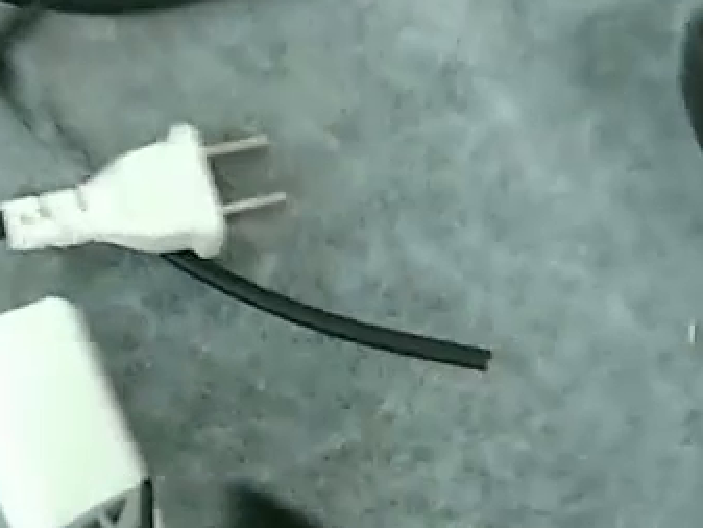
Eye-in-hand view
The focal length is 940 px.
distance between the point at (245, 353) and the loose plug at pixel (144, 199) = 0.037 meters
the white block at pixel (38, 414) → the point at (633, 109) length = 0.144 meters
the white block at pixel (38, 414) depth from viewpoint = 0.161 meters
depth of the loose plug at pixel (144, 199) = 0.175 meters
